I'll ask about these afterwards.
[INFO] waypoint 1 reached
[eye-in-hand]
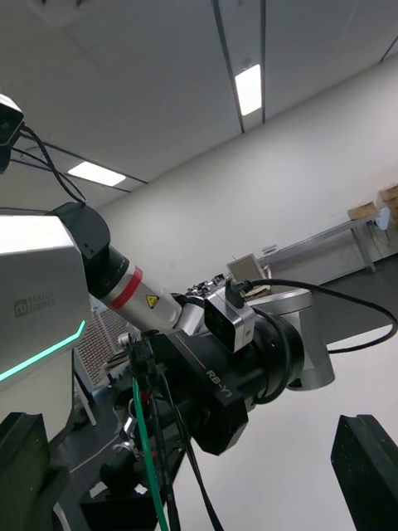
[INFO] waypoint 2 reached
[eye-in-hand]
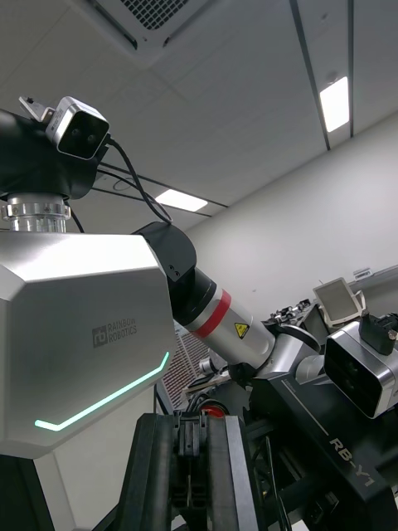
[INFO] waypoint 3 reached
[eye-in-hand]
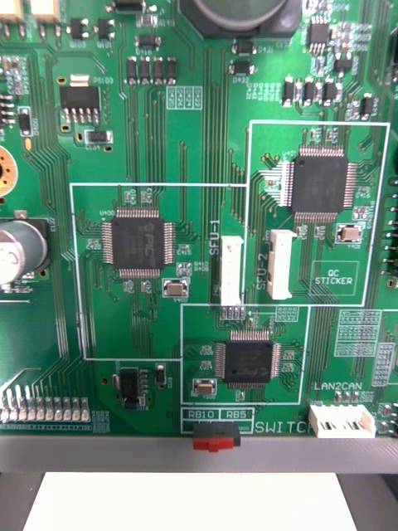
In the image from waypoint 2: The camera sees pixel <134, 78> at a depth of 2.19m.
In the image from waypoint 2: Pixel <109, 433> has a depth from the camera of 0.30m.
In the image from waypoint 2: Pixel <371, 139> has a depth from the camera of 4.63m.
